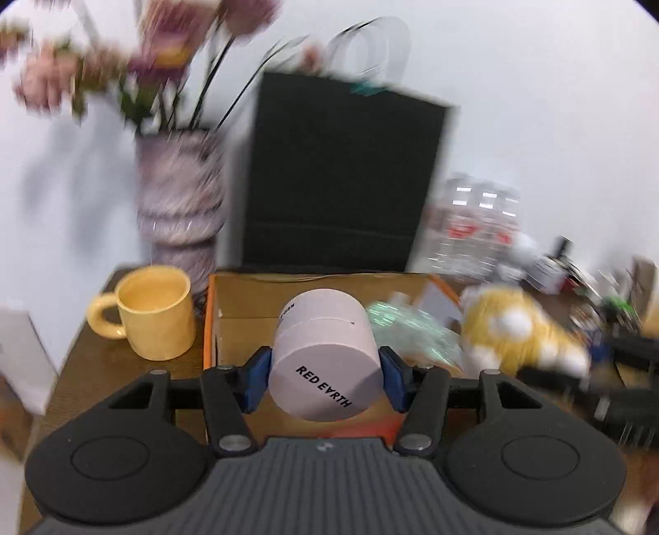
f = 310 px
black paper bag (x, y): column 342, row 177
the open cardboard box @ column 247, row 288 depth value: 38.8 cm
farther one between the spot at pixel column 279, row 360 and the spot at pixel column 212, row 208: the spot at pixel column 212, row 208
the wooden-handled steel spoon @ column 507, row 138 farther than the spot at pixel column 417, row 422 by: not in frame
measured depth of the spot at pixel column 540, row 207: 59.7 cm
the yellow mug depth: 28.4 cm
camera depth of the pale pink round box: 11.9 cm
